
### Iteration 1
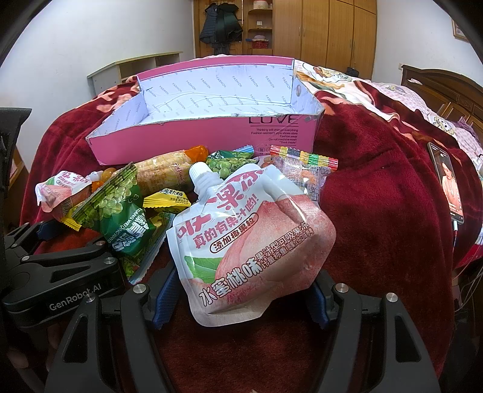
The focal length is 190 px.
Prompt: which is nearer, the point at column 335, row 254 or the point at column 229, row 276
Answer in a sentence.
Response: Comparing the point at column 335, row 254 with the point at column 229, row 276, the nearer to the camera is the point at column 229, row 276.

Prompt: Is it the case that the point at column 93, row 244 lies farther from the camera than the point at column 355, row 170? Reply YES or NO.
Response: NO

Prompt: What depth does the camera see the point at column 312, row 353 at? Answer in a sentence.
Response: The depth of the point at column 312, row 353 is 6.3 centimetres.


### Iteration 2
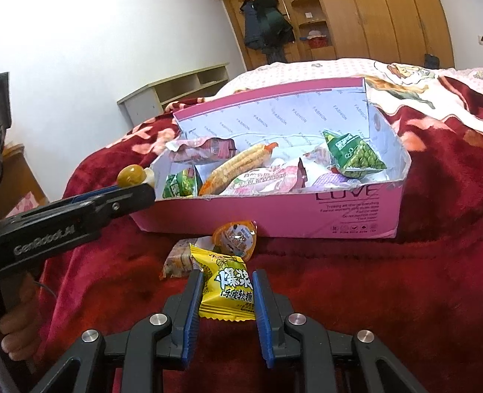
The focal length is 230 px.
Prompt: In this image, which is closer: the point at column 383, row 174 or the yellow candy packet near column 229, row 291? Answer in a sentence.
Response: Comparing the point at column 383, row 174 with the yellow candy packet near column 229, row 291, the nearer to the camera is the yellow candy packet near column 229, row 291.

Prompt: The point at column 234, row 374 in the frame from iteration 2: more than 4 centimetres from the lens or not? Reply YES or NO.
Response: YES

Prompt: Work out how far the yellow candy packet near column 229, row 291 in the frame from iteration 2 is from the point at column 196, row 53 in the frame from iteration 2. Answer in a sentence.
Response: distance from the yellow candy packet near column 229, row 291 in the frame from iteration 2 to the point at column 196, row 53 in the frame from iteration 2 is roughly 277.6 centimetres

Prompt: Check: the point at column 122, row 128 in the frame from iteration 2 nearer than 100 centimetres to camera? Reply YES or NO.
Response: NO

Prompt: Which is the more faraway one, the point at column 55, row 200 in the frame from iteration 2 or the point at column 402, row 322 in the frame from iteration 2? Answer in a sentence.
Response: When the point at column 55, row 200 in the frame from iteration 2 and the point at column 402, row 322 in the frame from iteration 2 are compared by camera distance, the farther is the point at column 55, row 200 in the frame from iteration 2.

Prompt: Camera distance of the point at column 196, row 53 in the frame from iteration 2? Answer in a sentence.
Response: The depth at the point at column 196, row 53 in the frame from iteration 2 is 223.0 centimetres.

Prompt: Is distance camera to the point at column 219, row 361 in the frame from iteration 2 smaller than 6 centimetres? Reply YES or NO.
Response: NO

